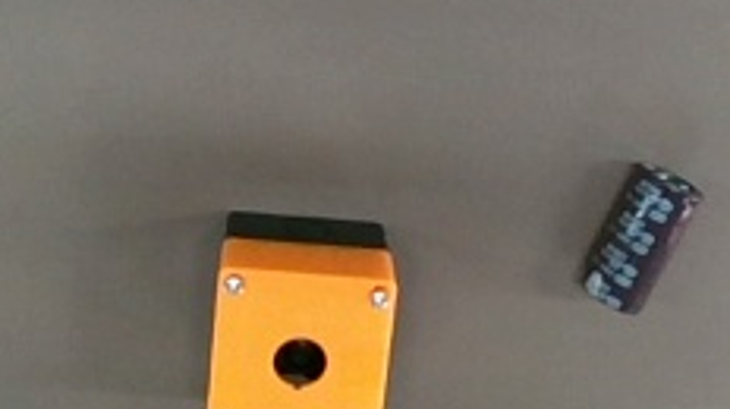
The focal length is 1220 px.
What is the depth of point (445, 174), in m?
0.545
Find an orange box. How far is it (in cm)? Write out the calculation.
Pixel: (306, 281)
Edge pixels: (216, 327), (392, 340)
Size in the image = √((392 - 216)² + (340 - 327)²) = 176 px
Actual size ≈ 7.1 cm
Depth = focal length × actual size / size in the image = 1220 × 7.1 / 176 = 49.2 cm
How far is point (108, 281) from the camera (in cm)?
55.0
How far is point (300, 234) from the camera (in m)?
0.533
